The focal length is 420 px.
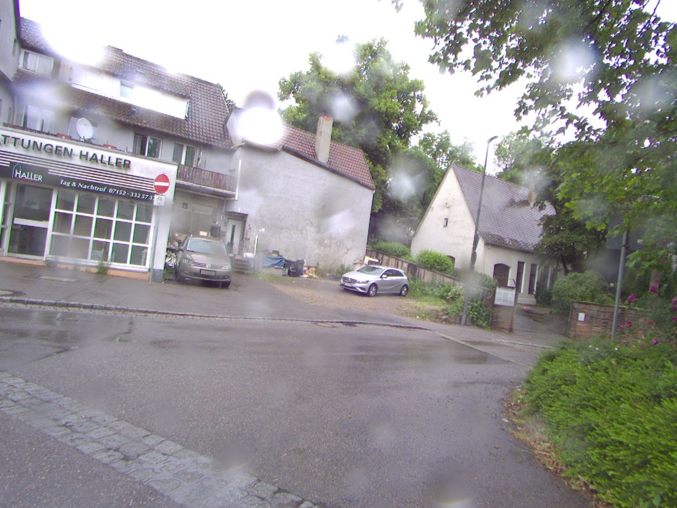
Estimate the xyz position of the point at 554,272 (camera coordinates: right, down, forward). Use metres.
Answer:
(17.66, 1.46, 32.89)

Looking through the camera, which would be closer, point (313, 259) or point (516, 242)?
point (313, 259)

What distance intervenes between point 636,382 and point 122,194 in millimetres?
13574

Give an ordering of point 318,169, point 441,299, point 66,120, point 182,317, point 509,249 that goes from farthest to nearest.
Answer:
1. point 509,249
2. point 318,169
3. point 66,120
4. point 441,299
5. point 182,317

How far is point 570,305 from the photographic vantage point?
20701 millimetres

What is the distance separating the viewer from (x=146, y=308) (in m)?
9.16

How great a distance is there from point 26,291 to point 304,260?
17817 millimetres

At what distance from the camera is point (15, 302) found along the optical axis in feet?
25.4

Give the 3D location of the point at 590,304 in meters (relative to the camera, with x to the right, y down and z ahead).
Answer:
(12.47, 2.37, 19.81)

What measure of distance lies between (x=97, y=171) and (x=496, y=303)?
16338mm

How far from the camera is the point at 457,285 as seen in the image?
69.6ft

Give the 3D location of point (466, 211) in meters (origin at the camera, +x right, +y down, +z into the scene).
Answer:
(9.94, -3.12, 31.81)

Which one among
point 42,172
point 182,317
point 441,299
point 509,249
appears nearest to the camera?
point 182,317

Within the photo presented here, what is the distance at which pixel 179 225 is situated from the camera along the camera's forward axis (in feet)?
81.0

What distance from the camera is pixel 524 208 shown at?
35.4 m

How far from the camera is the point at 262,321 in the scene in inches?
409

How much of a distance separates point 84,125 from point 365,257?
19.0 metres

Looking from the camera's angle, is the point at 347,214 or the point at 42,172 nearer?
the point at 42,172

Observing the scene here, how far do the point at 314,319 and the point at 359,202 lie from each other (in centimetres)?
1712

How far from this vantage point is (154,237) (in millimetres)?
14248

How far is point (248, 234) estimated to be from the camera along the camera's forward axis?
2540 centimetres

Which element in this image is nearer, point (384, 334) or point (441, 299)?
point (384, 334)

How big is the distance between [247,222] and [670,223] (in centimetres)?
2234
